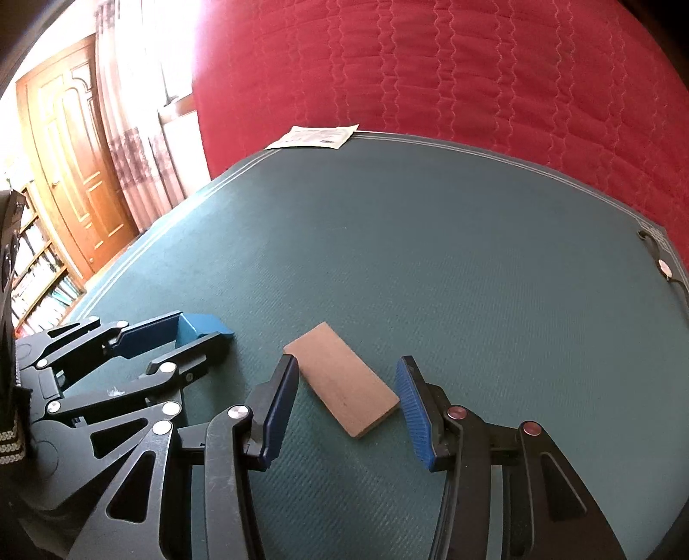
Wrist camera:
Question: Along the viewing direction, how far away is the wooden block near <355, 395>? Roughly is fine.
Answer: 11 cm

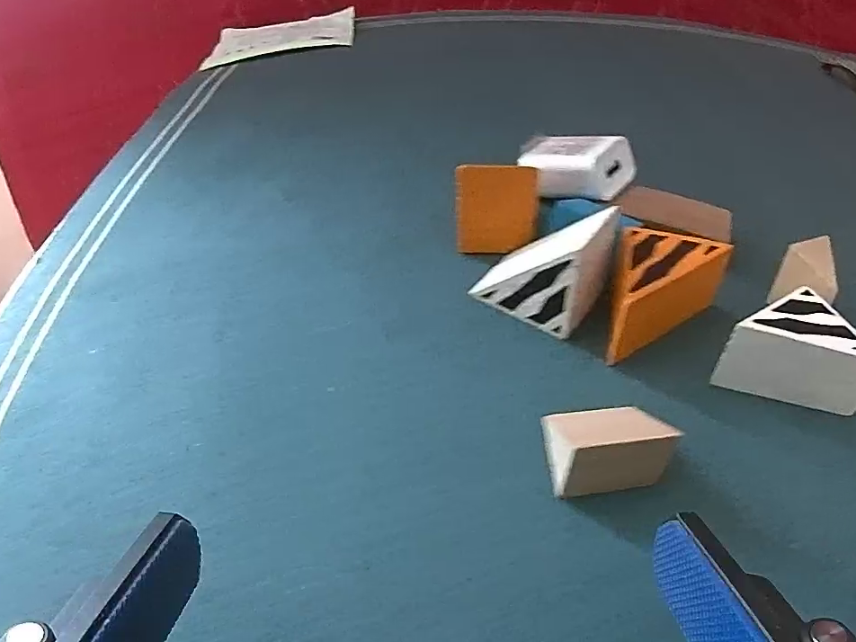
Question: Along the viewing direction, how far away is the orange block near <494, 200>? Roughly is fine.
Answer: 20 cm

